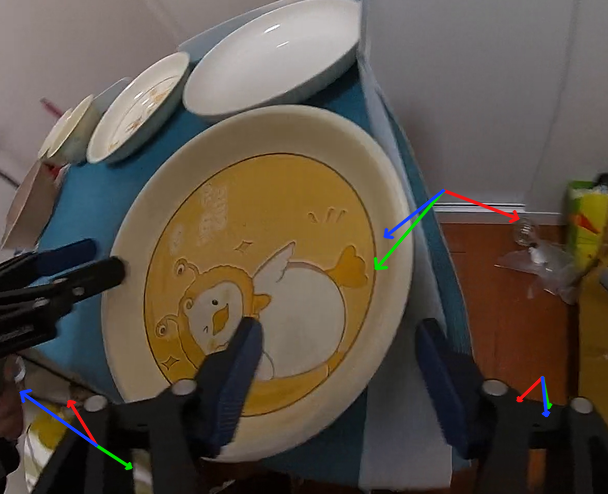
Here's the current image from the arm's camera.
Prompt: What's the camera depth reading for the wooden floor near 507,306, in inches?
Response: About 27.3 inches from the camera.

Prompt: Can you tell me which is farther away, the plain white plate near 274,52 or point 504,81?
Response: Point 504,81 lies farther out.

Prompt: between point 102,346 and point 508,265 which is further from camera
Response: Probably point 508,265.

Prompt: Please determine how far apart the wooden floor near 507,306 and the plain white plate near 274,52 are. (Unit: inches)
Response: It comes to 30.8 inches.

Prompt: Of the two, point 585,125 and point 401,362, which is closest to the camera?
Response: Point 401,362 sits closer.

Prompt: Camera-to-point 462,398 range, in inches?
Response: Its depth is about 2.7 inches.

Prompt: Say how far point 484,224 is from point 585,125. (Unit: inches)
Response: About 17.3 inches apart.

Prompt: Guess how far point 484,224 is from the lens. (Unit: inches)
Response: Maybe 31.4 inches.

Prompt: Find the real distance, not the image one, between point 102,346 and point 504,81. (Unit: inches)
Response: Just about 26.1 inches.

